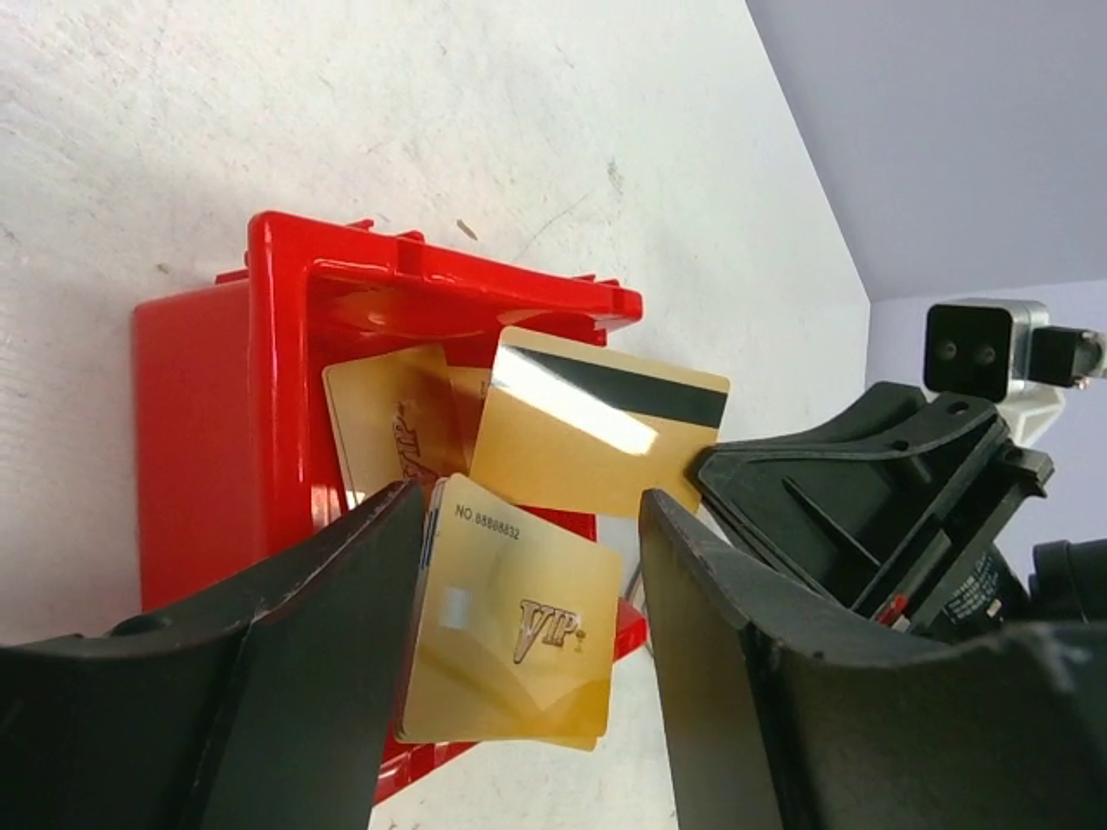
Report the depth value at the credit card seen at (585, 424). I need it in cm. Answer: 20.8 cm.
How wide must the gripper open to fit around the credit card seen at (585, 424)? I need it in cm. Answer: 5.1 cm.
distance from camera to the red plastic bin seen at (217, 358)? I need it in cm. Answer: 14.5 cm.
